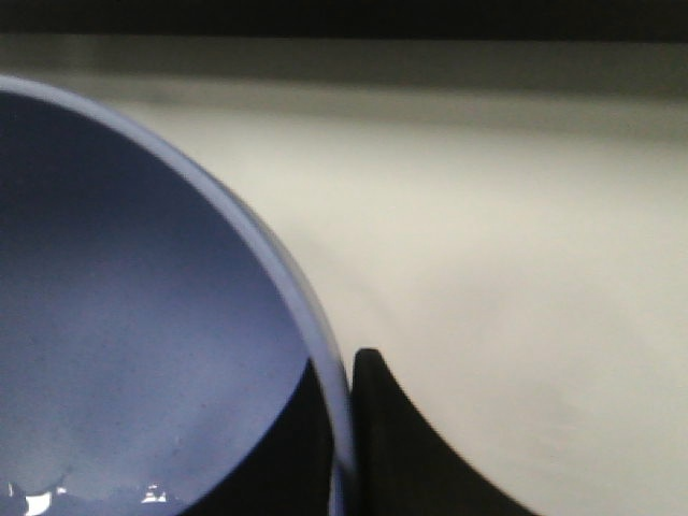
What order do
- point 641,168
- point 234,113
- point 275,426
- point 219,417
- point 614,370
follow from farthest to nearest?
1. point 234,113
2. point 614,370
3. point 641,168
4. point 219,417
5. point 275,426

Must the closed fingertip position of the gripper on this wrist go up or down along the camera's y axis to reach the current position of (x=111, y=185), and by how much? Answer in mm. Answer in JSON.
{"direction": "up", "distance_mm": 48}

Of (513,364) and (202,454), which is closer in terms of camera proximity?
(202,454)

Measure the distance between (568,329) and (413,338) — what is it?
10.4 centimetres

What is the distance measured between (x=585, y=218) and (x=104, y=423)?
0.274 metres

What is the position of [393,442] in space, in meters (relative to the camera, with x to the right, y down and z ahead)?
(0.007, 0.029, 0.077)

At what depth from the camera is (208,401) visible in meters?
0.146

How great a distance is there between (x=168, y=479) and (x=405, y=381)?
0.878 ft

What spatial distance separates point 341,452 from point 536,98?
26.4 cm

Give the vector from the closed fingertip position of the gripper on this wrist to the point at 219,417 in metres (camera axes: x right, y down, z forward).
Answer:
(-0.036, 0.015, 0.028)

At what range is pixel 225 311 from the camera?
144mm

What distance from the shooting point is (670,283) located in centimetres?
30.7

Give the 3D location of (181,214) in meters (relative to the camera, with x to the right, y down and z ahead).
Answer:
(-0.044, -0.009, 0.138)

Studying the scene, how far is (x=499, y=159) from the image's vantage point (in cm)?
32.2

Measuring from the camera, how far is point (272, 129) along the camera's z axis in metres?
0.372

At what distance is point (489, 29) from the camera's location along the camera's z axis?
0.273m

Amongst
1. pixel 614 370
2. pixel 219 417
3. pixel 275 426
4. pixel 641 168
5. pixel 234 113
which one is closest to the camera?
pixel 275 426

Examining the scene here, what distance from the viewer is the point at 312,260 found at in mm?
393

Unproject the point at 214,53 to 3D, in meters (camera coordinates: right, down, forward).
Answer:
(-0.093, -0.135, 0.369)

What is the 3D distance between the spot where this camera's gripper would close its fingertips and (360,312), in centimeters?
27.4

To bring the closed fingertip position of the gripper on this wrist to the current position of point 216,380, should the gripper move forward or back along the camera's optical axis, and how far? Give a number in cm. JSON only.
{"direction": "forward", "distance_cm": 2.8}

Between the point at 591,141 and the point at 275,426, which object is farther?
the point at 591,141

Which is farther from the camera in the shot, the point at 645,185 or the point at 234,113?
the point at 234,113

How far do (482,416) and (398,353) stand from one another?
0.074m

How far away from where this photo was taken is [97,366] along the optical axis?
0.149 metres

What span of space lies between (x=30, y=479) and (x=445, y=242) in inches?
10.39

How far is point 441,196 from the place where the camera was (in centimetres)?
34.2
